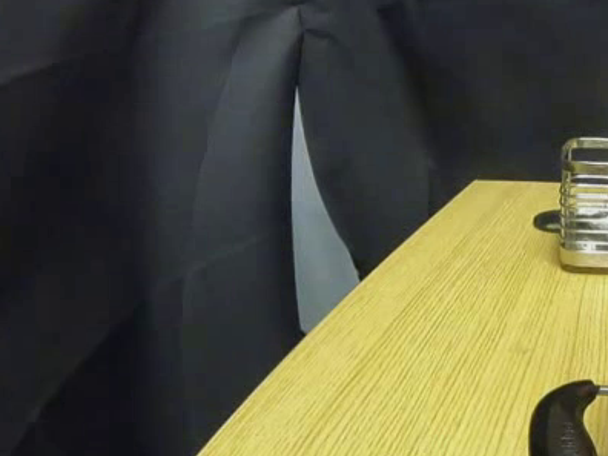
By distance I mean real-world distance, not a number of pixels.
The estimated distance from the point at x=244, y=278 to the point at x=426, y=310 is 41.9 cm.
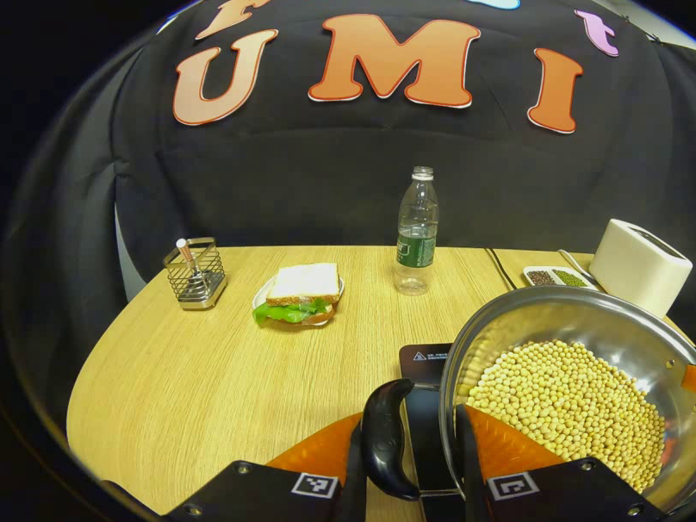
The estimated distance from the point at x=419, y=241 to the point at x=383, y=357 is 19.4 cm.
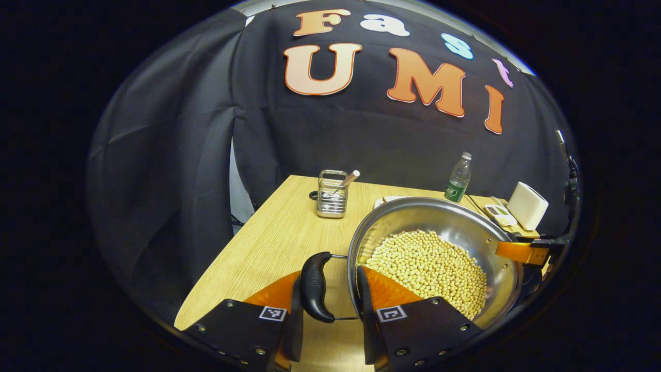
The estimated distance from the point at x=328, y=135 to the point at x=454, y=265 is 63.6 cm.
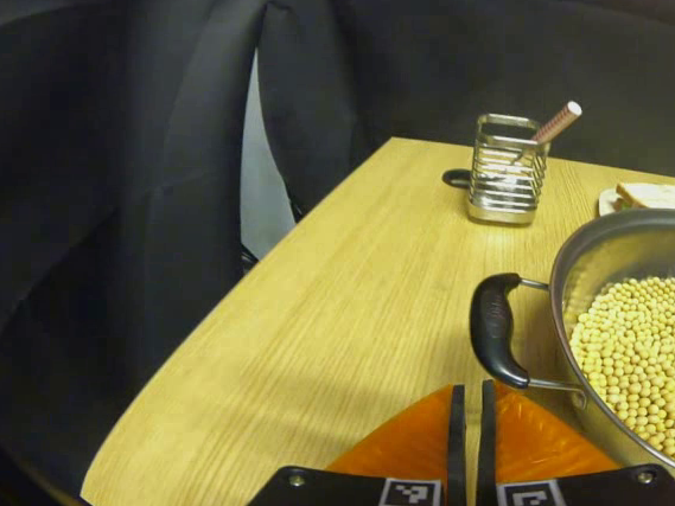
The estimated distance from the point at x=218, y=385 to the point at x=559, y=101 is 65.9 cm.
